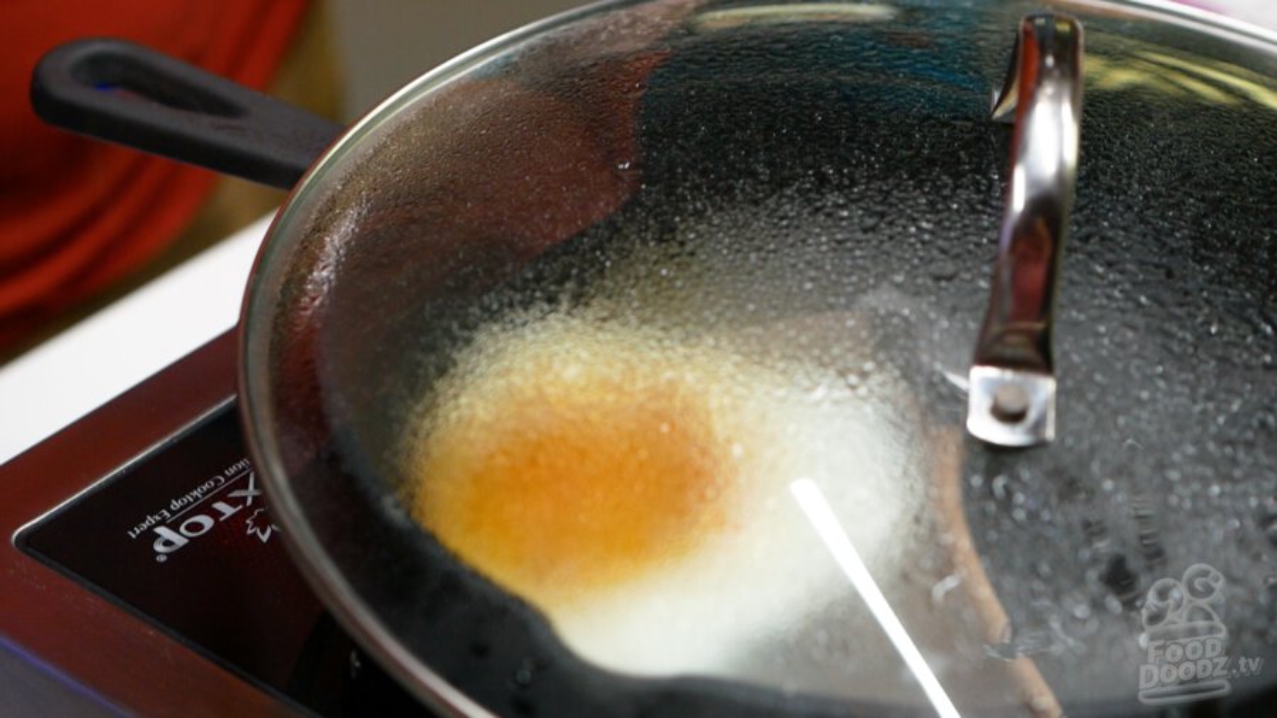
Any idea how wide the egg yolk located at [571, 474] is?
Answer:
approx. 5.1 centimetres
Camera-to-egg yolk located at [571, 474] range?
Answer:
approx. 30.9 centimetres
